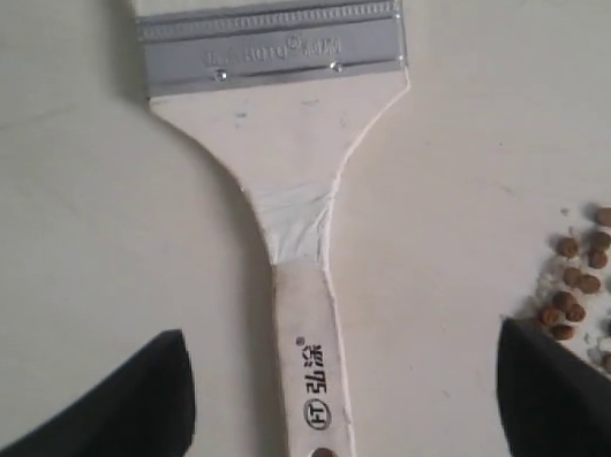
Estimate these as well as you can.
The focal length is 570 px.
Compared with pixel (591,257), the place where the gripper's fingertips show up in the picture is lower.
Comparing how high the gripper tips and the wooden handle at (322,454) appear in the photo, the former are higher.
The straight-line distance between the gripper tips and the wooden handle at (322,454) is 115 mm.
